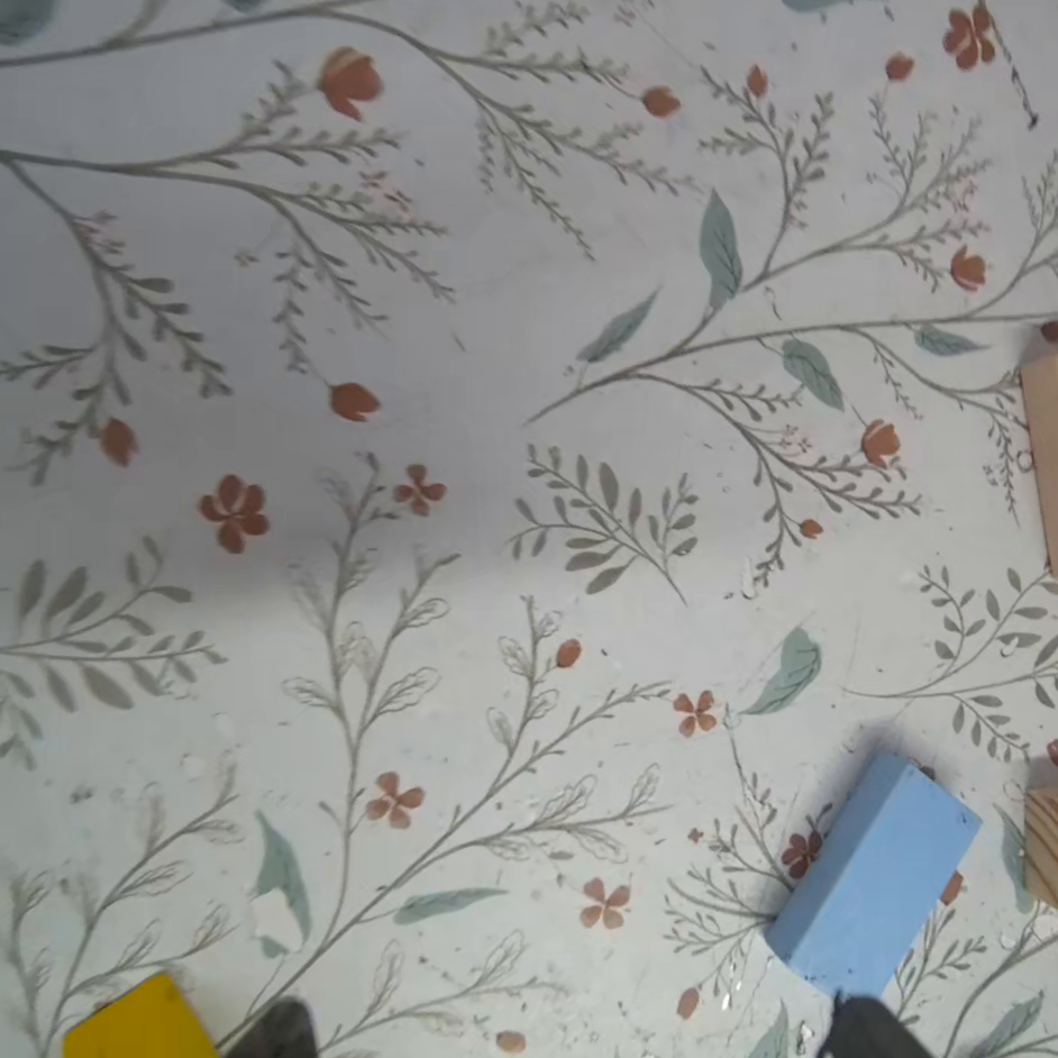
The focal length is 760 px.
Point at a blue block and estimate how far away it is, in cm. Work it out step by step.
Pixel: (845, 931)
Edges: (813, 984), (935, 783)
Span in the image = √((935 - 813)² + (984 - 783)²) = 235 px
Actual span ≈ 6.0 cm
Depth = focal length · actual span / span in the image = 760 · 6.0 / 235 = 19.4 cm
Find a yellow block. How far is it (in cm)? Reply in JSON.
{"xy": [142, 1052], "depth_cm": 18.0}
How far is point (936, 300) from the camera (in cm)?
21.5
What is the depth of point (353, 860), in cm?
19.8
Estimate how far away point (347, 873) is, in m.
0.20
